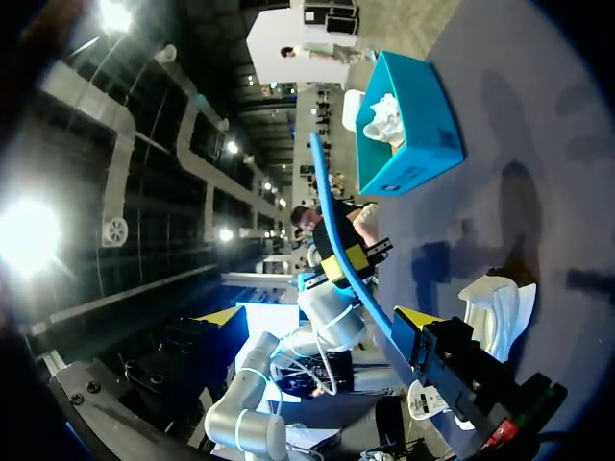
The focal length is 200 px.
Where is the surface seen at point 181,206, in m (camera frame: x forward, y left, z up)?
(4.650, 3.913, 0.846)

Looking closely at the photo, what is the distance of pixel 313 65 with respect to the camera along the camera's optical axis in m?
4.08

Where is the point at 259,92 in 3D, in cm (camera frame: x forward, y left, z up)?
(576.6, 221.7, 522.3)

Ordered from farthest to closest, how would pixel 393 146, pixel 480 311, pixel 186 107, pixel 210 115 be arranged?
pixel 210 115 → pixel 186 107 → pixel 393 146 → pixel 480 311

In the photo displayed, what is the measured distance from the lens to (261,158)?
735.1cm

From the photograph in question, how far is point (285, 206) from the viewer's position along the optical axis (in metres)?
7.52

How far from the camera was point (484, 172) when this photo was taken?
0.853 ft

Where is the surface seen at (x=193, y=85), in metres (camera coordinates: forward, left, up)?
(3.800, 3.740, 4.419)

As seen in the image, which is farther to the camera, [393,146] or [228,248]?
[228,248]

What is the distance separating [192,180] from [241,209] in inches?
94.50

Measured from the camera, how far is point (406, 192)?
0.60 metres

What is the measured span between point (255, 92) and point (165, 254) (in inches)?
241.46

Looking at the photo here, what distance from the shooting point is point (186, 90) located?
11.934 feet

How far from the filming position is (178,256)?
15.074 feet

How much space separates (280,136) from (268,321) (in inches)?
277.71

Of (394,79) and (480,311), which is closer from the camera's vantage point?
(480,311)

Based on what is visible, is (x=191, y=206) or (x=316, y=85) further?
(x=316, y=85)

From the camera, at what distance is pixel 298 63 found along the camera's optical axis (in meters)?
3.98

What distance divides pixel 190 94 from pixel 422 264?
671.4 centimetres

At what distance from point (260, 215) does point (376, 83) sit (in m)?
7.30

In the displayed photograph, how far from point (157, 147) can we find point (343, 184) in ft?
17.21

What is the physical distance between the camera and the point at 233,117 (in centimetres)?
626.5

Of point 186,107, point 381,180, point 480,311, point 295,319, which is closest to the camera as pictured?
point 480,311
